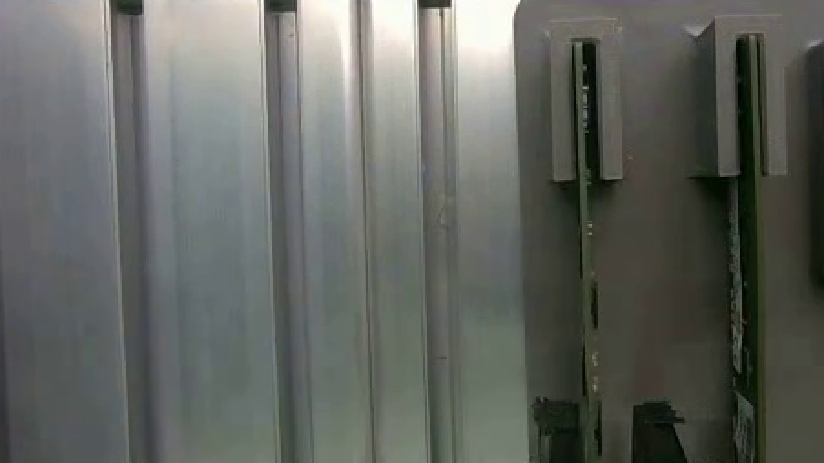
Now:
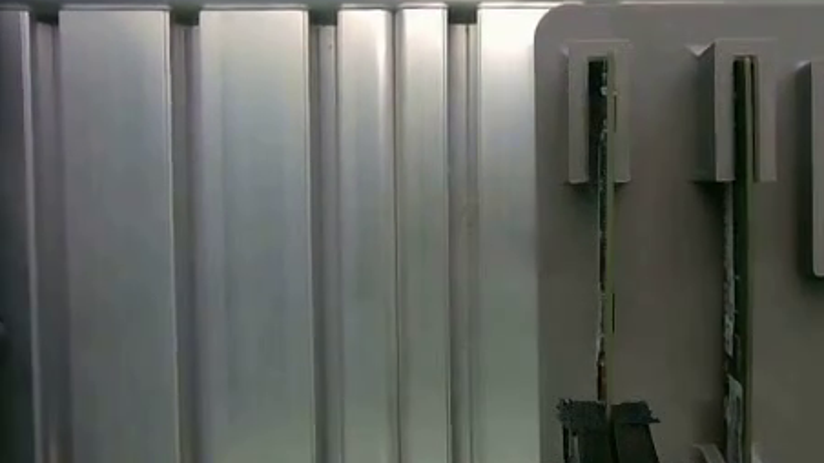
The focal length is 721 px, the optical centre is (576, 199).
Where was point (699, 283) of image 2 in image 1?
[702, 289]
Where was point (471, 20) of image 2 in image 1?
[445, 3]
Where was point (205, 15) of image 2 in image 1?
[149, 1]
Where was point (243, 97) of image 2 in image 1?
[194, 91]
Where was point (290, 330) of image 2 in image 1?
[251, 348]
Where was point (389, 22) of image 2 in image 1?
[353, 6]
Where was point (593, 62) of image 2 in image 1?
[578, 46]
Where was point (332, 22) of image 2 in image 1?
[292, 7]
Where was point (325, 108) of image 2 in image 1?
[285, 101]
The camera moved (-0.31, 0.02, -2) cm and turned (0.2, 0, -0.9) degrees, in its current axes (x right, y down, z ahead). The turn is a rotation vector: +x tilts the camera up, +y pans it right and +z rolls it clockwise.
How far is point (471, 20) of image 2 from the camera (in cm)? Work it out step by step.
Match in image 1: (445, 3)
Lens distortion: small
Corrected for the turn = (445, 3) rotated by (-0.2, 0, 0.9) degrees = (448, 4)
Parallax in x = 448 - 471 = -23 px
Pixels from centre = 448 - 576 = -128 px
Depth = (focal length * move right - pixels from centre * move ahead) / parallax = (721 * (-0.31) - (-128) * (-2)) / (-23) = (-223.51 - 256) / (-23) = -479.51 / (-23) = 20.8 cm
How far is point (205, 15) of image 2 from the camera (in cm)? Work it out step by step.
Match in image 1: (149, 1)
Lens distortion: small
Corrected for the turn = (149, 1) rotated by (-0.2, 0, 0.9) degrees = (153, -3)
Parallax in x = 153 - 205 = -52 px
Pixels from centre = 153 - 576 = -423 px
Depth = (focal length * move right - pixels from centre * move ahead) / parallax = (721 * (-0.31) - (-423) * (-2)) / (-52) = (-223.51 - 846) / (-52) = -1069.51 / (-52) = 20.6 cm
